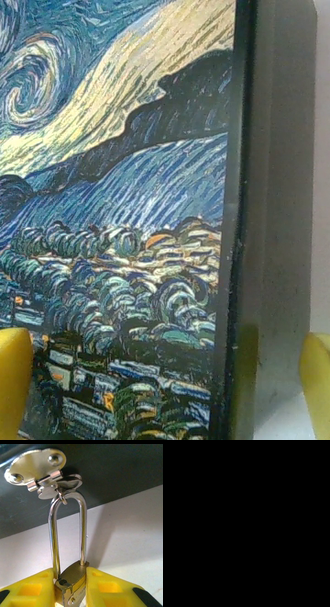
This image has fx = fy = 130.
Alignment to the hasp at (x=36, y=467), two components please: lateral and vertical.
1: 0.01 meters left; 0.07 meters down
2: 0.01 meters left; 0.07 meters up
2
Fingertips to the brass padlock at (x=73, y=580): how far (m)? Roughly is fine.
0.01 meters
